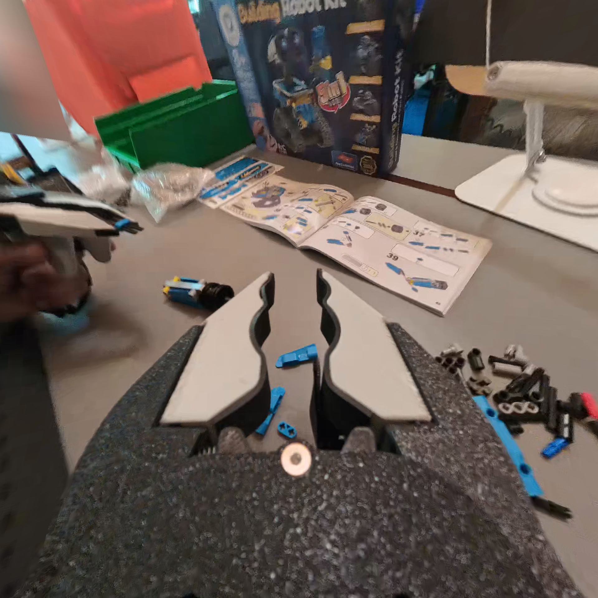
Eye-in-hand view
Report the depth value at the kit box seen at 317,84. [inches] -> 14.5 inches
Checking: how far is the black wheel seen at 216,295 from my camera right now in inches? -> 9.9 inches
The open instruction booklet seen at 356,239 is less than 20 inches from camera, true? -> yep
